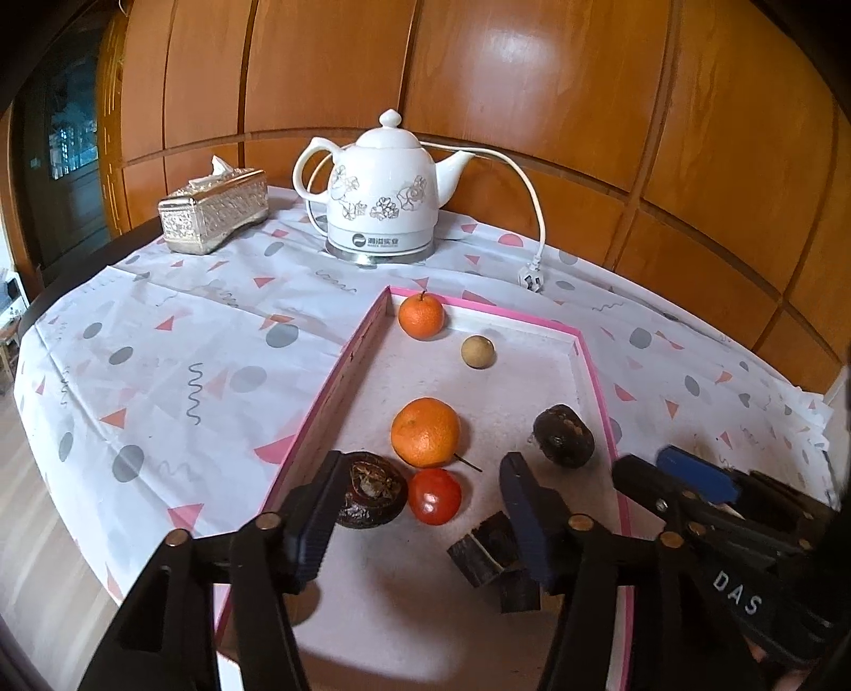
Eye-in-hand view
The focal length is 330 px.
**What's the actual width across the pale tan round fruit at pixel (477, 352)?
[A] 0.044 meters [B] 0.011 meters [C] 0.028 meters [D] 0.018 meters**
C

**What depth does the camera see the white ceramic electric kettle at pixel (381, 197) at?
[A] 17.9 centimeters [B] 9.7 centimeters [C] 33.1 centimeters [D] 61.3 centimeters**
C

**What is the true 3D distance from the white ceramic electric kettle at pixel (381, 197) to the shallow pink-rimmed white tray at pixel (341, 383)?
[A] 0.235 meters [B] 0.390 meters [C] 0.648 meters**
A

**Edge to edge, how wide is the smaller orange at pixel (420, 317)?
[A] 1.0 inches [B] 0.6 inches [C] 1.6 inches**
C

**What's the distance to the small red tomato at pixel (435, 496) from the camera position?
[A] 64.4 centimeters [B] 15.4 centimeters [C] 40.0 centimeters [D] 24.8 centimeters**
B

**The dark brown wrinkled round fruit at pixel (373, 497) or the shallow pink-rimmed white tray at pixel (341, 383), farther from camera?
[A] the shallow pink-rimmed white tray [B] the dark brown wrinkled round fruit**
A

